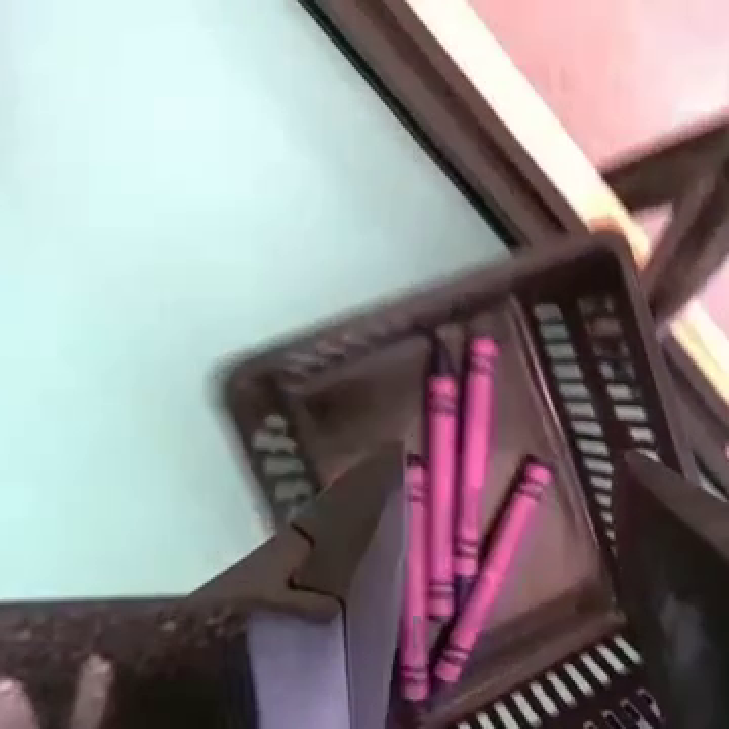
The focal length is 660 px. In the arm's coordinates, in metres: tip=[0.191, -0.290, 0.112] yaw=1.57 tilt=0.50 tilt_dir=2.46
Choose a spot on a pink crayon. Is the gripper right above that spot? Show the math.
Pink crayon: pixel (442, 387)
Spot straight below the gripper: (369, 432)
Gap right in the picture ≈ 0.020 m
Gap up in the picture ≈ 0.015 m
Picture right, in the arm's axes = (cos(yaw), sin(yaw)) = (cos(1.57), sin(1.57)) = (0.001, 1.000)
Picture up, in the arm's axes = (-sin(yaw), cos(yaw)) = (-1.000, 0.001)
Move = gap right × picture right + gap up × picture up = 0.020 × (0.001, 1.000) + 0.015 × (-1.000, 0.001) = (-0.015, 0.020) m
Target = tip + move = (0.191, -0.290) + (-0.015, 0.020) = (0.176, -0.270) m
Distance to move = √((-0.015)² + 0.020²) = 0.025 m
Lined up (within 0.02 m)? 0.025 ≥ 0.02, so no
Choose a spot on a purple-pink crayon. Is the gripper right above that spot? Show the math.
Purple-pink crayon: pixel (537, 474)
Spot straight below the gripper: (369, 432)
Gap right in the picture ≈ 0.055 m
Gap up in the picture ≈ -0.015 m
Picture right, in the arm's axes = (cos(yaw), sin(yaw)) = (cos(1.57), sin(1.57)) = (0.001, 1.000)
Picture up, in the arm's axes = (-sin(yaw), cos(yaw)) = (-1.000, 0.001)
Move = gap right × picture right + gap up × picture up = 0.055 × (0.001, 1.000) + (-0.015) × (-1.000, 0.001) = (0.015, 0.055) m
Target = tip + move = (0.191, -0.290) + (0.015, 0.055) = (0.206, -0.235) m
Distance to move = √(0.015² + 0.055²) = 0.057 m
Lined up (within 0.02 m)? 0.057 ≥ 0.02, so no
